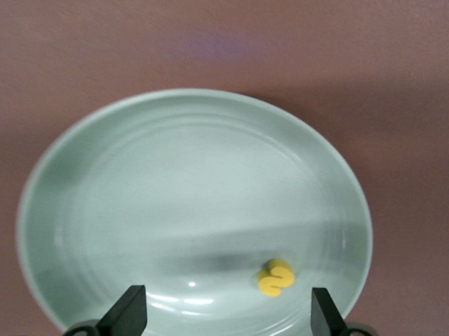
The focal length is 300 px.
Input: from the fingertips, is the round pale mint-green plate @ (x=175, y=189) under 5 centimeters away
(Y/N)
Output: N
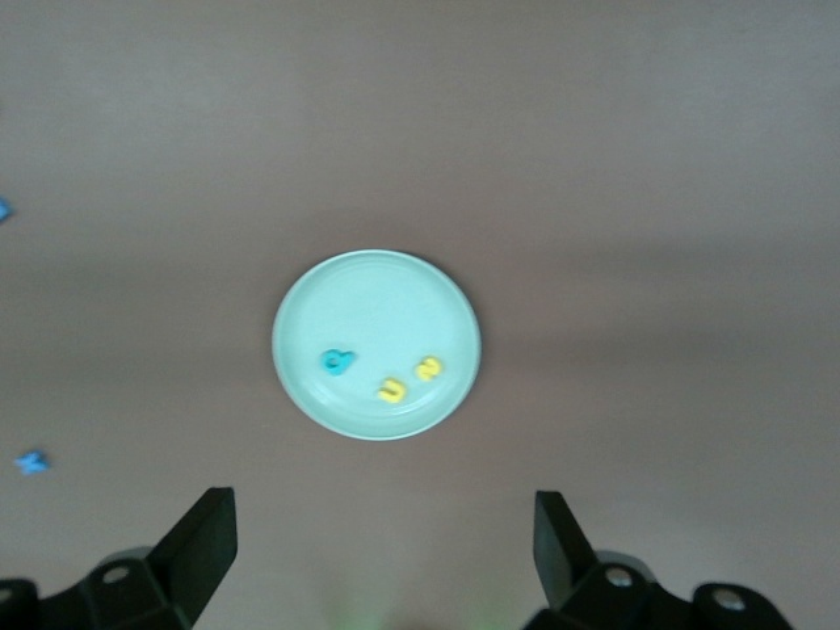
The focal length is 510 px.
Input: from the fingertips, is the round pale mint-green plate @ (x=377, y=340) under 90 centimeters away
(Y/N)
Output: Y
